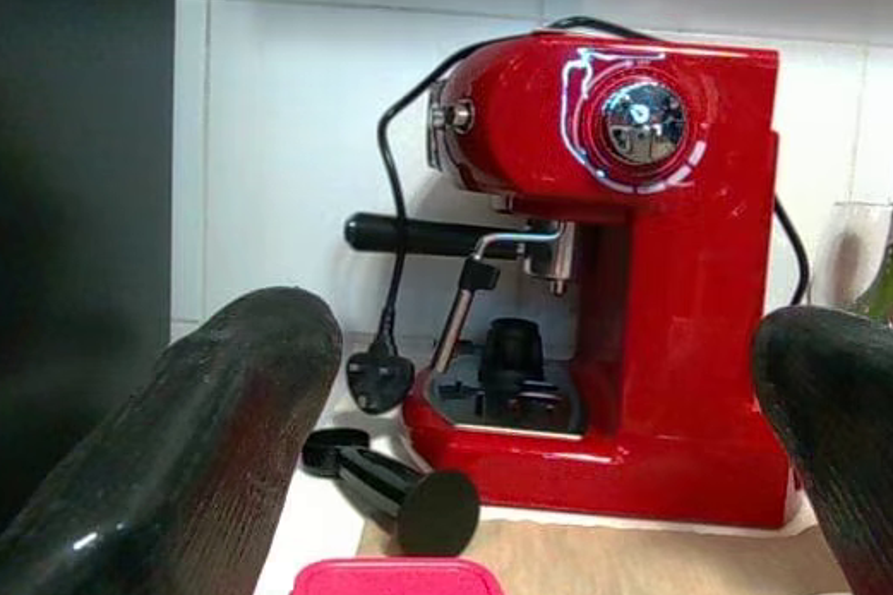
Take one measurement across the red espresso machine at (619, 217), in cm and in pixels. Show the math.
Real size ≈ 27.3 cm
Endpoints: (595, 511), (635, 40)
Apparent size = √((635 - 595)² + (511 - 40)²) = 473 px
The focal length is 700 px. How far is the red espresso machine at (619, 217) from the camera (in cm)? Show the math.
Distance from the camera = focal length · real size / apparent size = 700 · 27.3 / 473 = 40.4 cm
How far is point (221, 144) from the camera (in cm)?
58.6
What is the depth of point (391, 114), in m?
0.490
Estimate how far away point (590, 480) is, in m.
0.408
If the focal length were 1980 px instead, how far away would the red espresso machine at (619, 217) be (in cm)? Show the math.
Distance from the camera = focal length · real size / apparent size = 1980 · 27.3 / 473 = 114.3 cm
